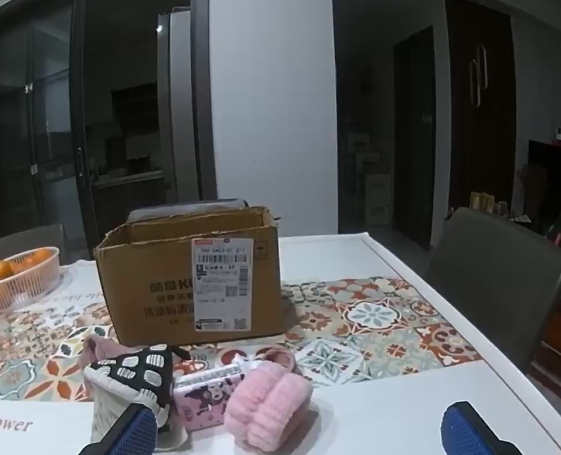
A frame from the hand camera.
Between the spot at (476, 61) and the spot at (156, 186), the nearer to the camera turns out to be the spot at (476, 61).
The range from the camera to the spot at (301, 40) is 5.0 feet.
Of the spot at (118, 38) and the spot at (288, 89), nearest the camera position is the spot at (288, 89).
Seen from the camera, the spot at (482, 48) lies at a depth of 7.1 feet.
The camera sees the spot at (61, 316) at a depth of 1.8 feet.
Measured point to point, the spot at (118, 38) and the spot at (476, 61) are 11.5 feet apart.
